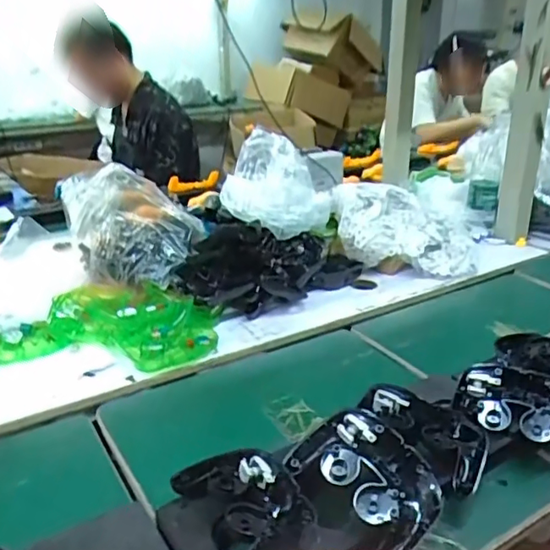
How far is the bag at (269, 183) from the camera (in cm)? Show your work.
Edges: (235, 164), (331, 212)
True size ≈ 21.0 cm
Size in pixels = √((331 − 235)² + (212 − 164)²) = 107 px
Focal length ≈ 570 px
Distance from the camera = focal length × true size / size in pixels = 570 × 21.0 / 107 = 111.9 cm
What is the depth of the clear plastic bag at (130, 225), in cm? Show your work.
Edges: (60, 182), (175, 268)
True size ≈ 24.6 cm
Size in pixels = √((175 − 60)² + (268 − 182)²) = 144 px
Distance from the camera = focal length × true size / size in pixels = 570 × 24.6 / 144 = 97.4 cm
